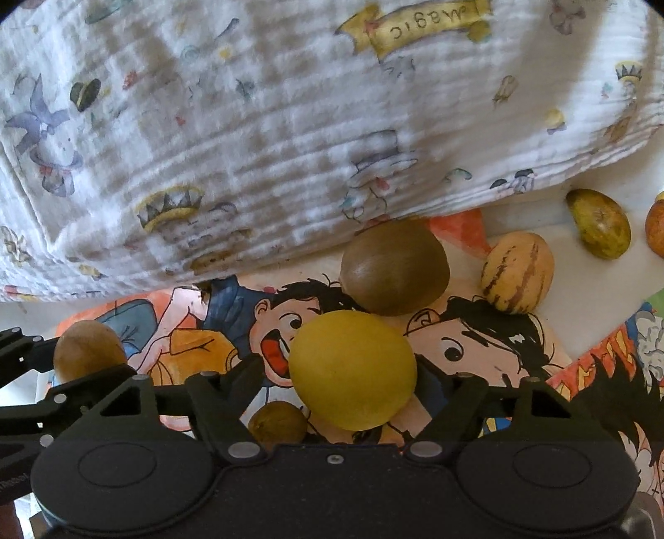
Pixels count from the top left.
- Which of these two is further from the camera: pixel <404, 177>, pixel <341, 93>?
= pixel <404, 177>
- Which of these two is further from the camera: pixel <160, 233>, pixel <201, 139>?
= pixel <160, 233>
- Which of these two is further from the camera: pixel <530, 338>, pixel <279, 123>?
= pixel <530, 338>
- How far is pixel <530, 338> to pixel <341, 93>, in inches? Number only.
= 7.1
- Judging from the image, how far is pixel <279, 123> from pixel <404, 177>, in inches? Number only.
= 2.8
